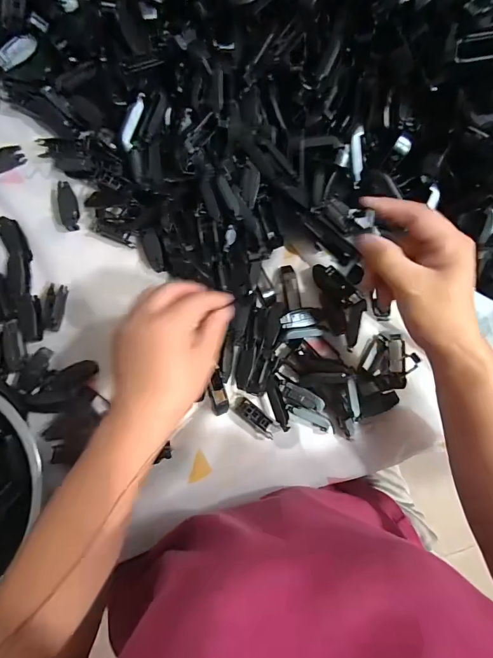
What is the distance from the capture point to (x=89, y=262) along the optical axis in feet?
1.264

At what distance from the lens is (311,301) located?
0.393m

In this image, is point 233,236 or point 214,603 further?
point 233,236

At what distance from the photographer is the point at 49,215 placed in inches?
15.29

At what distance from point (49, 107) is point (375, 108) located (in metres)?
0.329

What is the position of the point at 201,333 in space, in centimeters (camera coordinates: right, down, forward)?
(-3.4, 0.4, 27.3)

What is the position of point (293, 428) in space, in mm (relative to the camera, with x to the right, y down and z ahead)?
(49, 104, 376)

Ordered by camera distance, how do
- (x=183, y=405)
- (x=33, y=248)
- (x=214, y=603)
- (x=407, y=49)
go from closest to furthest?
1. (x=214, y=603)
2. (x=183, y=405)
3. (x=407, y=49)
4. (x=33, y=248)

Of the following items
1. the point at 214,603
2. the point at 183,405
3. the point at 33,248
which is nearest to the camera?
the point at 214,603

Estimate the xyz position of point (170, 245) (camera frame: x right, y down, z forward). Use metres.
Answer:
(-0.078, -0.086, 0.371)

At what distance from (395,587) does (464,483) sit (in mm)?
161

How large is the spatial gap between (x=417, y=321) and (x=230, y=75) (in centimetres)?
26.7

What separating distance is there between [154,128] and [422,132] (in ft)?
0.827

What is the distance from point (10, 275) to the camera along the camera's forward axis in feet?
1.204

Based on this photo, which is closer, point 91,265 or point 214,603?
point 214,603

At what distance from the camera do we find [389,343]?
385mm

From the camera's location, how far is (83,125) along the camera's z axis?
386mm

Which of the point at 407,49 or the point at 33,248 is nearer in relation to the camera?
the point at 407,49

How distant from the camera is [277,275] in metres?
0.393

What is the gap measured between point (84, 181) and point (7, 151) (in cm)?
8.3

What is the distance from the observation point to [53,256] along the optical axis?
1.253 ft

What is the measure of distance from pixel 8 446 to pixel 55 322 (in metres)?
0.121

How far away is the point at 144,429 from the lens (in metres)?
0.253
